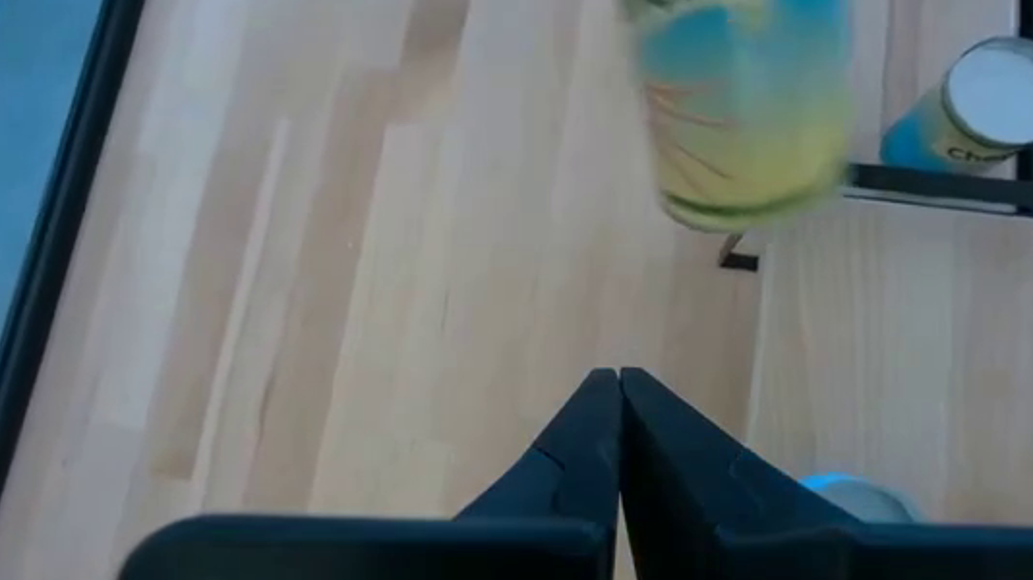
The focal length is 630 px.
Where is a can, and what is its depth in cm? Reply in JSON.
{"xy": [999, 105], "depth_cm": 36.2}
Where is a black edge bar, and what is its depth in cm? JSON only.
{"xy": [28, 329], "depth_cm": 48.0}
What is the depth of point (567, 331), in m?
0.458
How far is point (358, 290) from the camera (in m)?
0.477
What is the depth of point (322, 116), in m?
0.507
